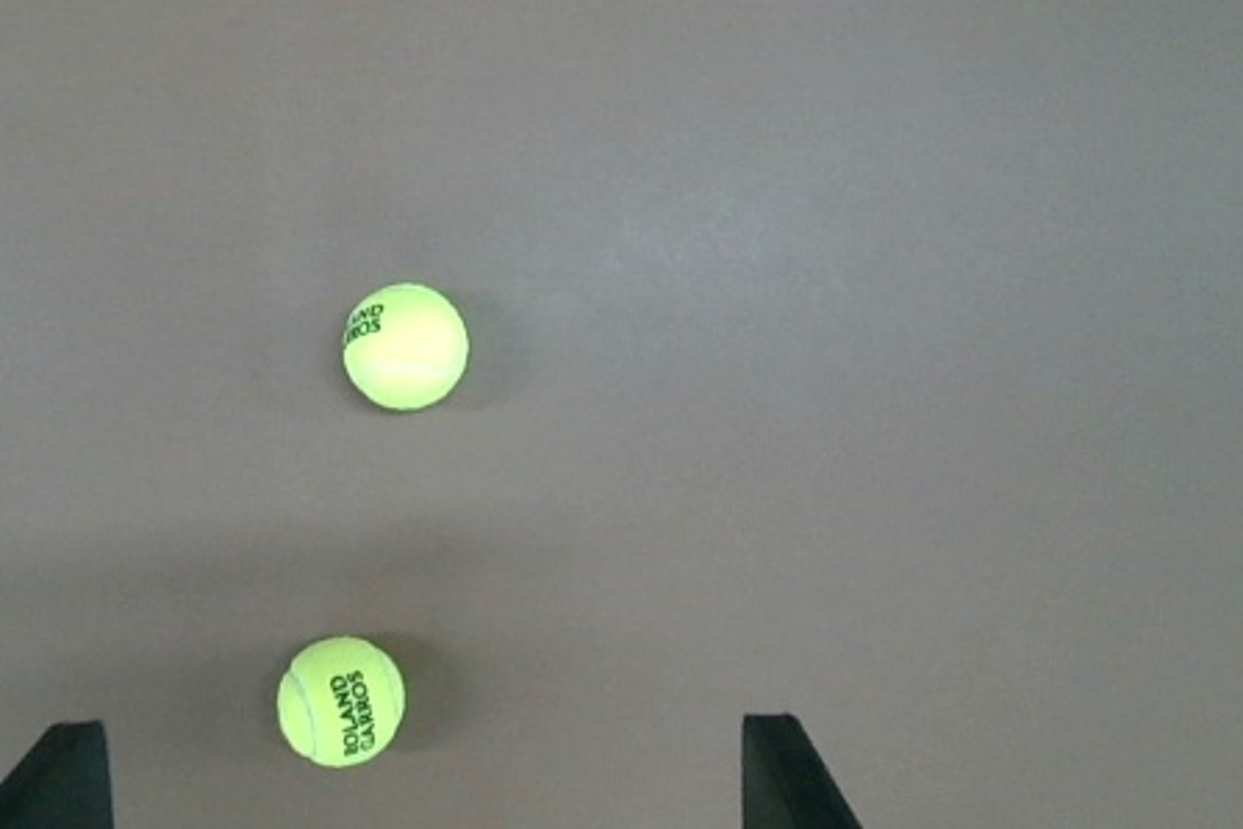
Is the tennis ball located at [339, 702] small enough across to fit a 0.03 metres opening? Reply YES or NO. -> NO
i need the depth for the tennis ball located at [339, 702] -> About 55.5 centimetres.
